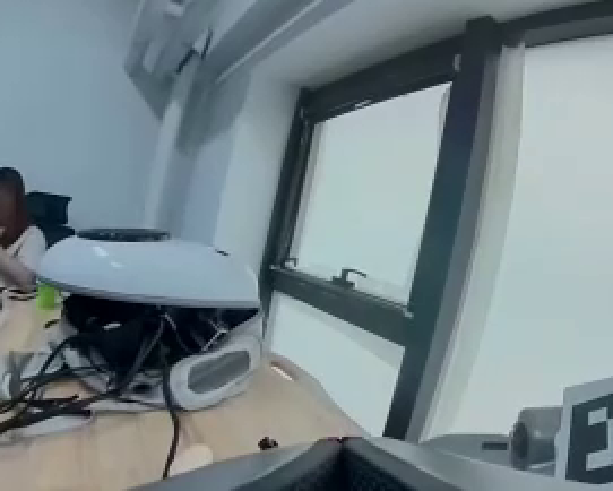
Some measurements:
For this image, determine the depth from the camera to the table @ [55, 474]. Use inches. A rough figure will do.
Estimated at 12 inches.
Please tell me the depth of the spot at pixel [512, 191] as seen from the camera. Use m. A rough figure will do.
It's roughly 0.80 meters from the lens.
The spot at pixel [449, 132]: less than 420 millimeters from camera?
No
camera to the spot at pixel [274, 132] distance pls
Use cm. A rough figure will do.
It's about 156 centimeters away.
